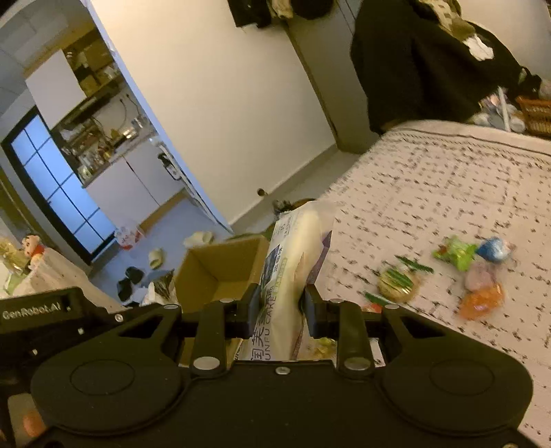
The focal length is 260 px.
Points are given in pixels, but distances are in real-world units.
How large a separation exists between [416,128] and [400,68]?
15.1cm

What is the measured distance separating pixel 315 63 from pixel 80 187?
258.5 cm

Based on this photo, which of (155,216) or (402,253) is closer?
(402,253)

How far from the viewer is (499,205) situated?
0.926ft

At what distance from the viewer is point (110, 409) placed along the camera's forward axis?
0.033 m

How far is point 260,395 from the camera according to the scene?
46 millimetres

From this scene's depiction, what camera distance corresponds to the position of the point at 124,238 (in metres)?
1.990

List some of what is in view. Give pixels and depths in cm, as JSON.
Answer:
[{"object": "bright green wrapper", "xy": [457, 253], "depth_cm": 25.5}, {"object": "bed", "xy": [447, 193], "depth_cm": 35.4}]

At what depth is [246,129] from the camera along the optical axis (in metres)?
1.301

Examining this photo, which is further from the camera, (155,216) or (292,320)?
(155,216)

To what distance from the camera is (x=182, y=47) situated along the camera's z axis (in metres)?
0.966

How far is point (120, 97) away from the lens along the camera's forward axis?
206.1 centimetres

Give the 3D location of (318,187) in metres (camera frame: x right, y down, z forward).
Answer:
(0.202, -0.223, 1.440)

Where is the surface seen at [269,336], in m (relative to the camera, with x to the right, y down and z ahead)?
(-0.006, 0.050, 0.110)

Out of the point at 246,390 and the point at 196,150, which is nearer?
the point at 246,390

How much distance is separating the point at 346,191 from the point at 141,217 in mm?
2248

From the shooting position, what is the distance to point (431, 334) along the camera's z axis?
0.219 feet

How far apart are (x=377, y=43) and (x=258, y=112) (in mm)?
917
